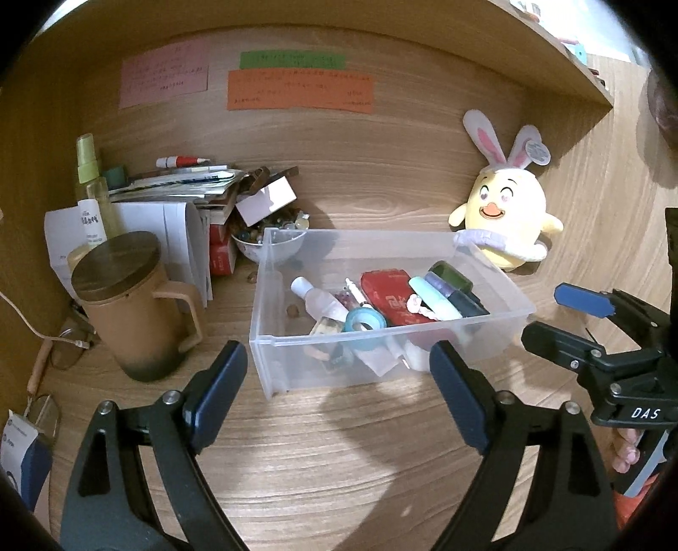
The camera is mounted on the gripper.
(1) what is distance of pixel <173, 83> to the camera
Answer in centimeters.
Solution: approx. 23.8cm
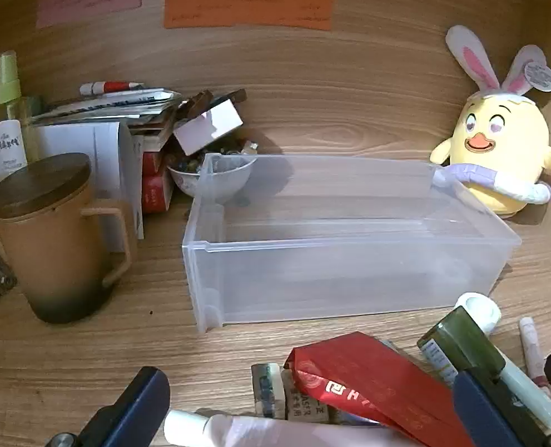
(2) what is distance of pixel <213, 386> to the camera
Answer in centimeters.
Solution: approx. 20.2cm
